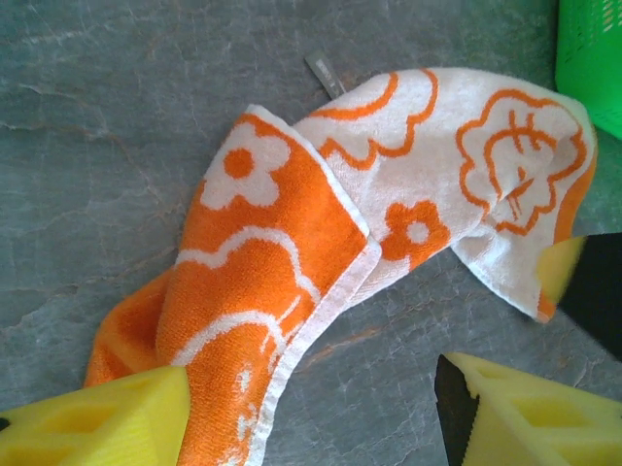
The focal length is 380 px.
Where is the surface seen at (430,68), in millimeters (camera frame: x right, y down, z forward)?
(91, -122, 279)

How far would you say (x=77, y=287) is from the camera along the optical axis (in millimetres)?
182

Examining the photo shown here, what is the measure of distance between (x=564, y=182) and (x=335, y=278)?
25.4 cm

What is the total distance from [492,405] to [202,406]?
123 mm

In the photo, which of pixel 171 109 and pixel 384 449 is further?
pixel 384 449

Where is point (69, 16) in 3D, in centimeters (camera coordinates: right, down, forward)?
(-12.3, -11.2, 19.6)

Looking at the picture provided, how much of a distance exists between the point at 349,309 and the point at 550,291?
109 mm

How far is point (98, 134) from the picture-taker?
0.195 m

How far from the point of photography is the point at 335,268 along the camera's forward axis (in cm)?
21.8

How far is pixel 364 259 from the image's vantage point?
0.748 feet

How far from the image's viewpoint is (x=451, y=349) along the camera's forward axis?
27.0cm

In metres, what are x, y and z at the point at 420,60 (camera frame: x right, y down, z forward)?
(0.089, -0.135, 0.295)

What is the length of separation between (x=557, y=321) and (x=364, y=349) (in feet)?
0.631

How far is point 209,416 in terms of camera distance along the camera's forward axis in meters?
0.155

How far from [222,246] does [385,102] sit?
0.483 feet

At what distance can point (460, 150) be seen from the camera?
0.918 feet

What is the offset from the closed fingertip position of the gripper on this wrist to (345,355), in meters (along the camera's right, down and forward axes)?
(0.023, 0.040, 0.142)

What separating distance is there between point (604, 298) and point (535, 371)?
6.61 inches

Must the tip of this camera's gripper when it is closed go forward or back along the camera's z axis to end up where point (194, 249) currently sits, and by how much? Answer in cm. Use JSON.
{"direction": "forward", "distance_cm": 8.7}

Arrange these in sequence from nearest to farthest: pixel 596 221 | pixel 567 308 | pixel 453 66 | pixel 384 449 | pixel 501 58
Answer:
1. pixel 567 308
2. pixel 384 449
3. pixel 453 66
4. pixel 501 58
5. pixel 596 221

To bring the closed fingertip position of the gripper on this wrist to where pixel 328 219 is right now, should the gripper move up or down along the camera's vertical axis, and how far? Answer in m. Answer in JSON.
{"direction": "up", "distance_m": 0.042}

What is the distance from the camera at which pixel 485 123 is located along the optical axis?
29.7 centimetres

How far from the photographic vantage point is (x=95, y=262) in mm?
186

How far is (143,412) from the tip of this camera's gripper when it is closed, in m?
0.039

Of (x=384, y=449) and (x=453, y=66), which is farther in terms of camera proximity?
(x=453, y=66)

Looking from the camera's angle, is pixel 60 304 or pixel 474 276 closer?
pixel 60 304

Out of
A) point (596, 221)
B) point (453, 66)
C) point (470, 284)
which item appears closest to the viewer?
point (470, 284)
